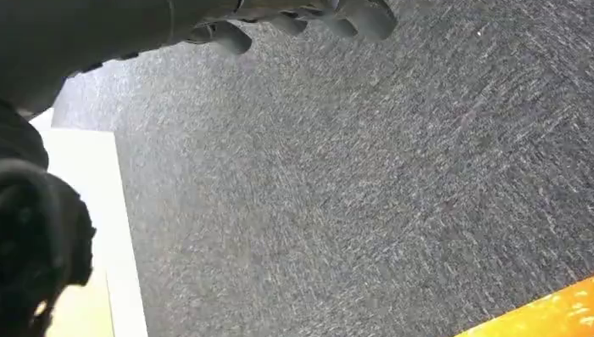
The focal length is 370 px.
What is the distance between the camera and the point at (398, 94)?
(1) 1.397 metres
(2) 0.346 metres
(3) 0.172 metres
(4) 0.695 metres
(4) 0.695 metres
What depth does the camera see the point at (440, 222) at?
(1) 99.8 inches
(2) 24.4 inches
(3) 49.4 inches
(2) 24.4 inches
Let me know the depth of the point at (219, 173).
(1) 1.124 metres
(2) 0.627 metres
(1) 1.124 metres
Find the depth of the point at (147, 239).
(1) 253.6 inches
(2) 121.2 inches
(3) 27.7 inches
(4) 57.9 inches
(4) 57.9 inches
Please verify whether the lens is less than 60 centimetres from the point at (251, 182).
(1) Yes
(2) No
(2) No
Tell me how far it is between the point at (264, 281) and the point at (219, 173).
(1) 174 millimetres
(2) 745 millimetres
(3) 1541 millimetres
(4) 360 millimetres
(4) 360 millimetres
